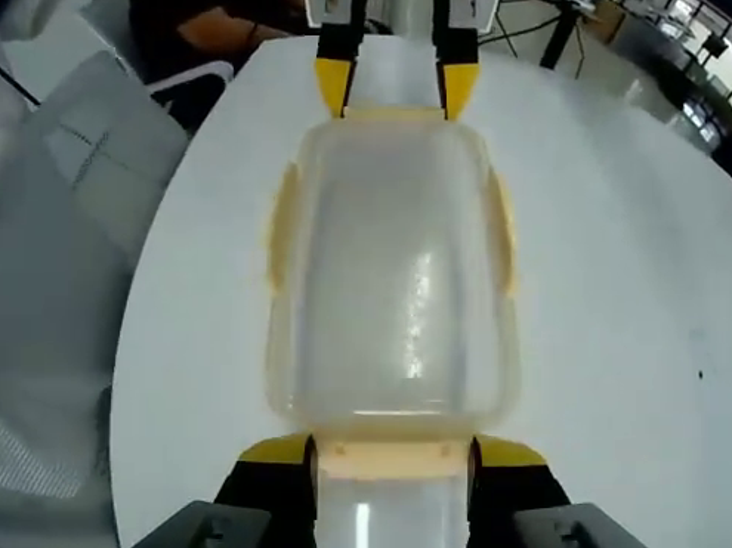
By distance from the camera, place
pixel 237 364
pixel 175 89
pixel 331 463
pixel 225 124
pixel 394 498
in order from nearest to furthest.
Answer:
pixel 331 463 → pixel 394 498 → pixel 237 364 → pixel 225 124 → pixel 175 89

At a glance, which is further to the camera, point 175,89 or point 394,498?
point 175,89

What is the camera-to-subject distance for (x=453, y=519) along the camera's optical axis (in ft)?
0.510

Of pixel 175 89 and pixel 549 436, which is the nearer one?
pixel 549 436

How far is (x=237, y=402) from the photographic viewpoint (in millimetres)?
188

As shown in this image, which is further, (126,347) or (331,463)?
(126,347)

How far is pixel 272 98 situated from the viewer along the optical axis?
31.6 cm

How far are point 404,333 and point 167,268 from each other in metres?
0.202

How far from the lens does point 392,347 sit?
0.565 feet

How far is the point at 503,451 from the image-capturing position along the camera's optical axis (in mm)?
82

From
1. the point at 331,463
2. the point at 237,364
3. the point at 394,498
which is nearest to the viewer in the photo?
the point at 331,463

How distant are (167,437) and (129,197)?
224 millimetres

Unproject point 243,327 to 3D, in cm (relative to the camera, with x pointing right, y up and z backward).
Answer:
(-8.8, -3.6, -20.9)

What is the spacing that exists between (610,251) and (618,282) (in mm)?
33

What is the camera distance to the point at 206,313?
213 mm

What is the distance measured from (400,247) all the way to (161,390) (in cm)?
20.4

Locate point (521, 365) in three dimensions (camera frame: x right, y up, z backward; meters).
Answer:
(0.111, -0.065, -0.198)

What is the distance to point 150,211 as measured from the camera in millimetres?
260

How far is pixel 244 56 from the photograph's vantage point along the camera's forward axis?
21.07 inches

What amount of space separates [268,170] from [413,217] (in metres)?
0.149

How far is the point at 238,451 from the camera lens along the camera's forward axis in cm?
17.5

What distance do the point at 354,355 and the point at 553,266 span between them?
0.183 m

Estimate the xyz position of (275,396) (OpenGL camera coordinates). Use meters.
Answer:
(-0.060, -0.079, -0.187)
